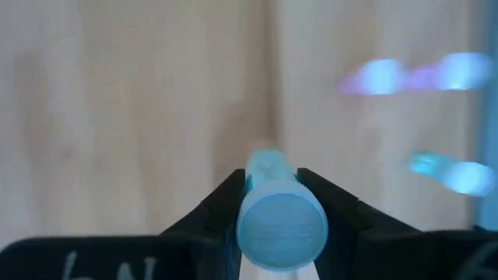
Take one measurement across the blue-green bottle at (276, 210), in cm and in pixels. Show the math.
Real size ≈ 2.5 cm
Edge pixels: (241, 204), (326, 219)
Size in pixels = √((326 - 241)² + (219 - 204)²) = 86 px
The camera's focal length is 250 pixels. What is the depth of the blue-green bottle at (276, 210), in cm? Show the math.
Depth = focal length · real size / size in pixels = 250 · 2.5 / 86 = 7.3 cm
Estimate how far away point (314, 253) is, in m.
0.073
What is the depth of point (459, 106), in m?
0.244
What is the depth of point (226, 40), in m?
0.291
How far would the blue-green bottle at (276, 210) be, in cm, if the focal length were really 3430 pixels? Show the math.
Depth = focal length · real size / size in pixels = 3430 · 2.5 / 86 = 99.7 cm
